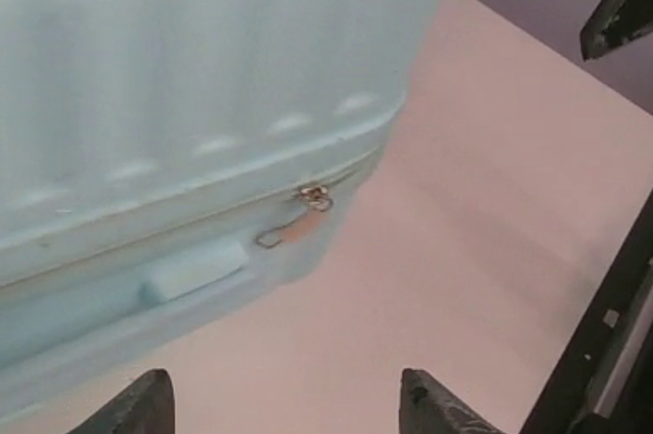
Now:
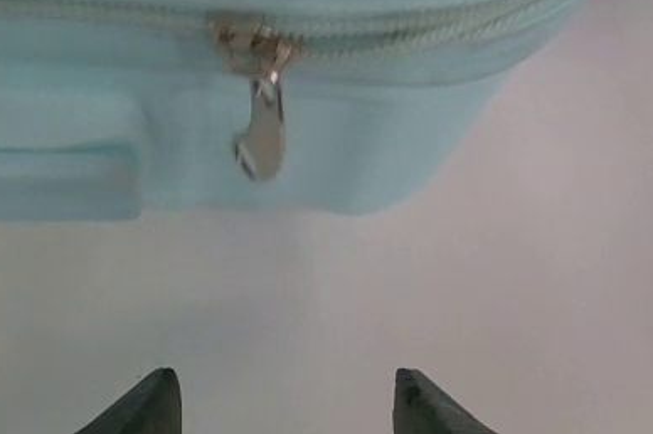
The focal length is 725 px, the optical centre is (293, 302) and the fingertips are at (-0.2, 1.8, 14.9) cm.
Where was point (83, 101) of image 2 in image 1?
[226, 251]
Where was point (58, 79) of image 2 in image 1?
[223, 250]
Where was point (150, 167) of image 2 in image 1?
[257, 270]
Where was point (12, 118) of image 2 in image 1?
[204, 278]
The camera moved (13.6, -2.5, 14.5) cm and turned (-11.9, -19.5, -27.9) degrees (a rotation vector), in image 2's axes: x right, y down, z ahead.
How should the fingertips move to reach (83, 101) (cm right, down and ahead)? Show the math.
Same point in image 1: (226, 251)
Lens distortion: small
Without the rotation = (226, 251) rotated by (11.9, 19.5, 27.9) degrees = (543, 130)
Disparity in x = 543 − 83 = 460 px
Pixels from centre = 543 − 293 = 250 px
Depth = (focal length × move right − pixels from centre × move ahead) ÷ disparity = (725 × 13.6 − 250 × 14.5) ÷ 460 = (9860 − 3625) ÷ 460 = 6235 ÷ 460 = 13.6 cm
Right of the camera = (x − centre x) × depth ÷ focal length = (83 − 293) × 13.6 ÷ 725 = -3.9 cm
Down from the camera = (y − centre y) × depth ÷ focal length = (101 − 302) × 13.6 ÷ 725 = -3.8 cm
From the fingertips = (right, down, depth) − fingertips = (-3.9, -3.8, 13.6) − (-0.2, 1.8, 14.9) = (-3.7, -5.6, -1.3) cm
Between the fingers? no
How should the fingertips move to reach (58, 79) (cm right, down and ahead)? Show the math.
Same point in image 1: (223, 250)
Lens distortion: small
Without the rotation = (223, 250) rotated by (11.9, 19.5, 27.9) degrees = (541, 128)
Disparity in x = 541 − 58 = 483 px
Pixels from centre = 541 − 293 = 248 px
Depth = (focal length × move right − pixels from centre × move ahead) ÷ disparity = (725 × 13.6 − 248 × 14.5) ÷ 483 = (9860 − 3596) ÷ 483 = 6264 ÷ 483 = 13.0 cm
Right of the camera = (x − centre x) × depth ÷ focal length = (58 − 293) × 13.0 ÷ 725 = -4.2 cm
Down from the camera = (y − centre y) × depth ÷ focal length = (79 − 302) × 13.0 ÷ 725 = -4.0 cm
From the fingertips = (right, down, depth) − fingertips = (-4.2, -4.0, 13.0) − (-0.2, 1.8, 14.9) = (-4.0, -5.8, -1.9) cm
Between the fingers? no
